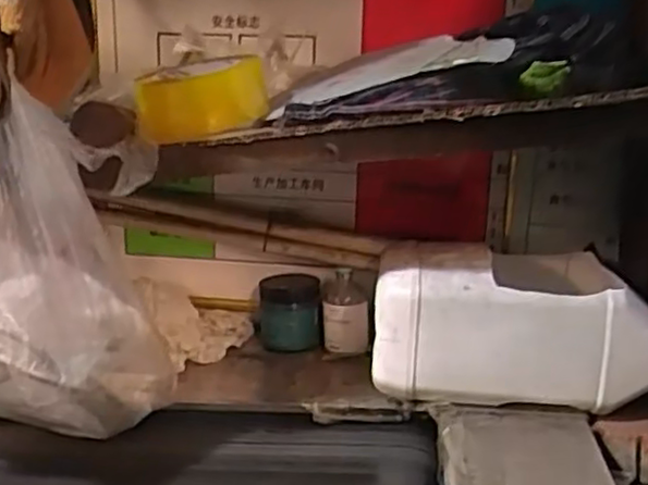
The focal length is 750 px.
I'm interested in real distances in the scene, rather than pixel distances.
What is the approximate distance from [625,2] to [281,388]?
19.98 inches

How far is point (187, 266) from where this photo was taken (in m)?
0.958

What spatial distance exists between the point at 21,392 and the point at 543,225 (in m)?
0.592

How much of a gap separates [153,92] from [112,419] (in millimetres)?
295

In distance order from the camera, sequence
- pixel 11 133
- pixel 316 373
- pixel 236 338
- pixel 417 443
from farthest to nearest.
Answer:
1. pixel 236 338
2. pixel 316 373
3. pixel 417 443
4. pixel 11 133

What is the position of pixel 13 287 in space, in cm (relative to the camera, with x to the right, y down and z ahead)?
(-25.2, 3.7, 60.3)

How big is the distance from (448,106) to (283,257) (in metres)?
0.366

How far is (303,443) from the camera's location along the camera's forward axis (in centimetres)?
70.0

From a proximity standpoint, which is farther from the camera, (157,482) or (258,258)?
(258,258)

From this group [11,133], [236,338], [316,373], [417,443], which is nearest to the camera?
[11,133]

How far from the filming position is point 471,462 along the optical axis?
61.8cm

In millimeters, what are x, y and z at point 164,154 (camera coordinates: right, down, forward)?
(-137, -76, 644)

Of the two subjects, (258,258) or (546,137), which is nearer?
(546,137)

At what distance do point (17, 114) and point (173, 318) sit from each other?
14.79 inches

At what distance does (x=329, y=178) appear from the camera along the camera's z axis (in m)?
0.911

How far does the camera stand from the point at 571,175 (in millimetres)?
853

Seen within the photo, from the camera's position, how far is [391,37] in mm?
877

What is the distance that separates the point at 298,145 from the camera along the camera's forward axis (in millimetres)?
643

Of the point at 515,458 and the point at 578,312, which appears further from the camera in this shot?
the point at 578,312

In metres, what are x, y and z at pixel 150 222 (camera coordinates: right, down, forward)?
(-0.210, -0.024, 0.906)

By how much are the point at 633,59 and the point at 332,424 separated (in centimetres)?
46.0

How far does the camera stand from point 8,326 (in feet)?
1.852

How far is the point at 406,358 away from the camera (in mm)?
706
